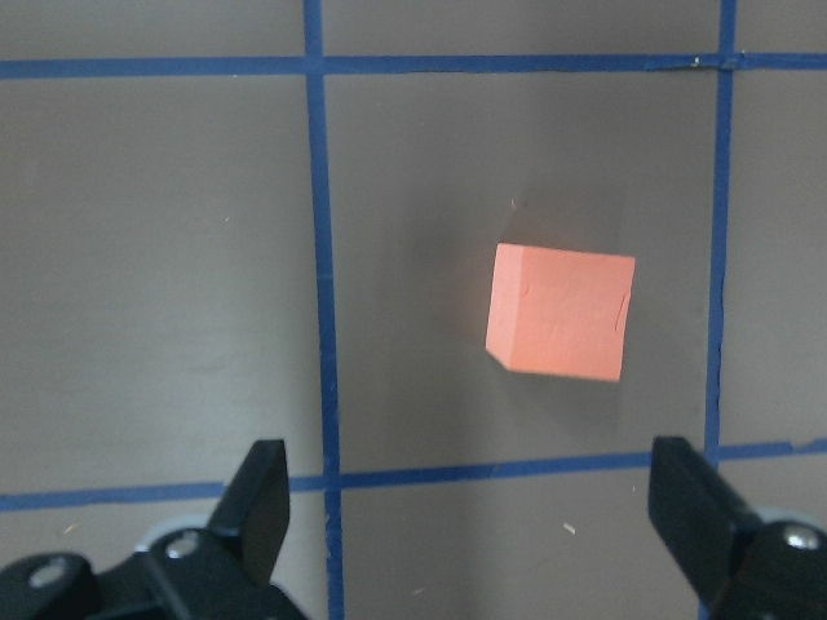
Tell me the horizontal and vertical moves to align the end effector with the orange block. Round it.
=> right 2 inches, up 0 inches
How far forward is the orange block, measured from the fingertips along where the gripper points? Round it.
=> 6 inches
